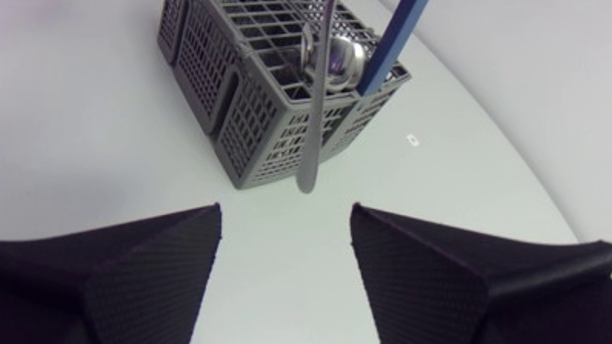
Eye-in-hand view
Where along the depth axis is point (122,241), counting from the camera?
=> 2.7in
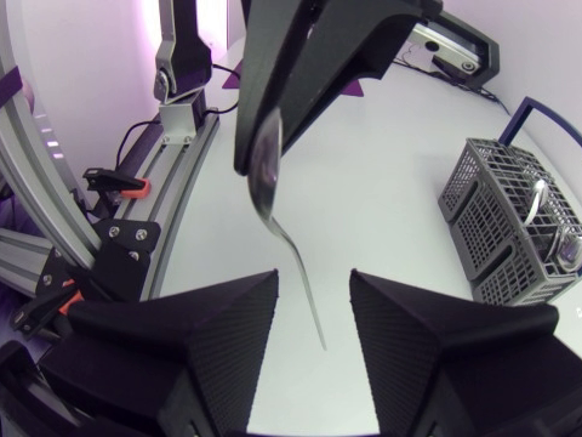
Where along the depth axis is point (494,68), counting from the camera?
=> 3.2in
